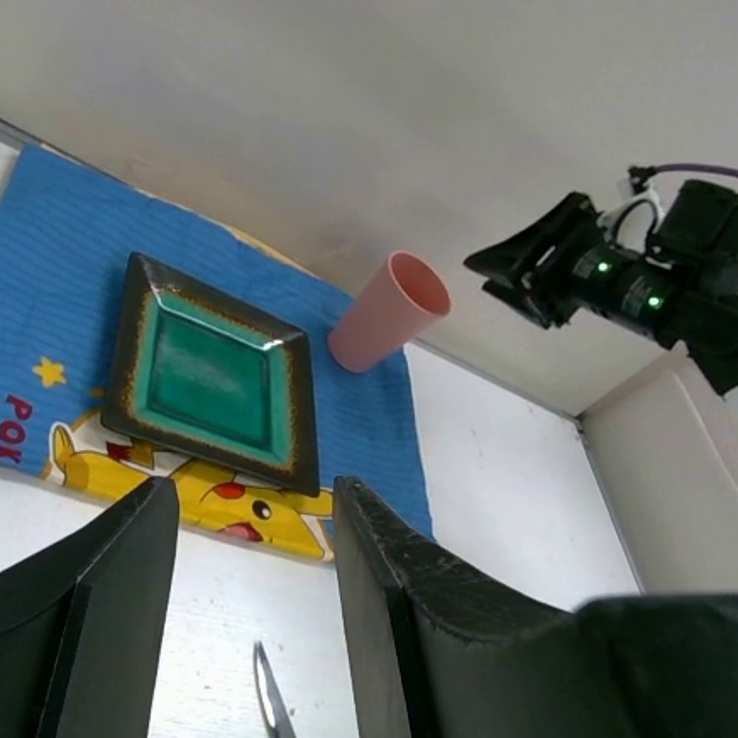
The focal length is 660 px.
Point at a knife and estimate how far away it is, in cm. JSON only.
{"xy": [278, 723], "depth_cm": 46.7}
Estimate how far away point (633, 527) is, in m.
0.958
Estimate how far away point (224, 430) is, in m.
0.580
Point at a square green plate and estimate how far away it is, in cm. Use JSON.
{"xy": [210, 373], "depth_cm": 61.1}
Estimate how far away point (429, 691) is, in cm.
6.1
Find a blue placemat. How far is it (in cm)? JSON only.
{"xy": [22, 371], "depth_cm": 50.1}
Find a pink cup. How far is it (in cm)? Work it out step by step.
Position in the image: (402, 300)
Opposite edges: (339, 363), (433, 270)
Apparent span = sqrt((433 - 339)^2 + (363 - 270)^2) = 132 px
True span: about 14.2 cm
Depth = focal length * true span / apparent span = 660 * 14.2 / 132 = 71.0 cm
